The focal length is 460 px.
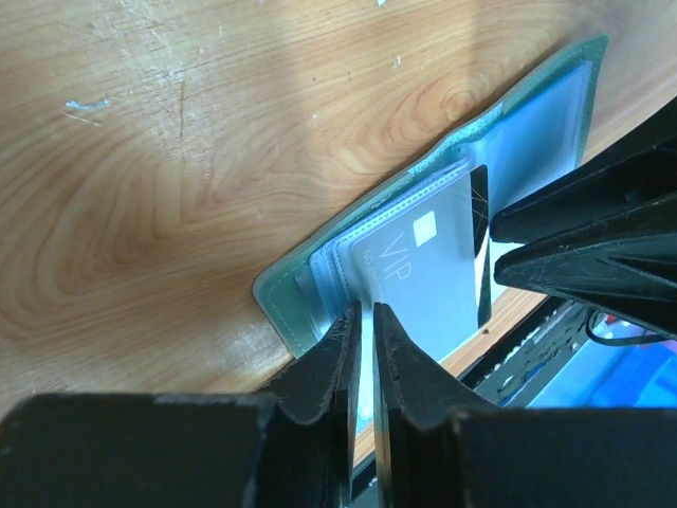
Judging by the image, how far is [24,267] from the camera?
3.43 inches

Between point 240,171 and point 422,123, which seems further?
point 422,123

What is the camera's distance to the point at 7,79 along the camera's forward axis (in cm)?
7.3

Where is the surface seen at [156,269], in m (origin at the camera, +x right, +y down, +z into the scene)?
(-0.040, 0.003, 0.104)

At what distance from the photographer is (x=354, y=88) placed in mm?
115

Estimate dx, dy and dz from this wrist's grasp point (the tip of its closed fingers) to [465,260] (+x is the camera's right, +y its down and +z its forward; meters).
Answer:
(0.040, -0.016, 0.024)

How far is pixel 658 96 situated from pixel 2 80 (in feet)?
1.019

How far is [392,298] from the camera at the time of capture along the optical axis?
0.517 ft

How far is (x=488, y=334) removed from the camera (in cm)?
25.8

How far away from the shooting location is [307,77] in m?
0.105

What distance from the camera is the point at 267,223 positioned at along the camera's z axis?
118 millimetres

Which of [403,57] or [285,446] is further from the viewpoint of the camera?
[403,57]

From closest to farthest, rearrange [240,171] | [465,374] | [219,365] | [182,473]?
[182,473]
[240,171]
[219,365]
[465,374]

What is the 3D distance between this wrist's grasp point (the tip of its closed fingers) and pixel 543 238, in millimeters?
70

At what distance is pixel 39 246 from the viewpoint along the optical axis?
3.43 inches

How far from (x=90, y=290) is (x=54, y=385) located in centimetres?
2.4

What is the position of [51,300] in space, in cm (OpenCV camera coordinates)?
(-5.6, 0.9, 9.3)

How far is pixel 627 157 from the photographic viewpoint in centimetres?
14.6

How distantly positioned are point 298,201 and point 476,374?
0.222 meters

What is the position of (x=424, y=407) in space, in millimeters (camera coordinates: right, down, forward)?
(14, 24, 71)

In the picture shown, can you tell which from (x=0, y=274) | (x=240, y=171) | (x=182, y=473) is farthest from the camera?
(x=240, y=171)

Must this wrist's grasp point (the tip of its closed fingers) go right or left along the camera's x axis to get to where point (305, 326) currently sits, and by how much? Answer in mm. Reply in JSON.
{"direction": "left", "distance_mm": 19}

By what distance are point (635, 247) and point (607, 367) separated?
61.8cm

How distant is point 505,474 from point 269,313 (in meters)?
0.105

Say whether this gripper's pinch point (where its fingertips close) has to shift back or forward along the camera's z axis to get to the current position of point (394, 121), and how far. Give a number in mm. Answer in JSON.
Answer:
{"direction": "back", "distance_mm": 20}

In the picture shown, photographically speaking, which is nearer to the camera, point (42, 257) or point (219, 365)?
point (42, 257)

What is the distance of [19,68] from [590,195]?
0.535 feet
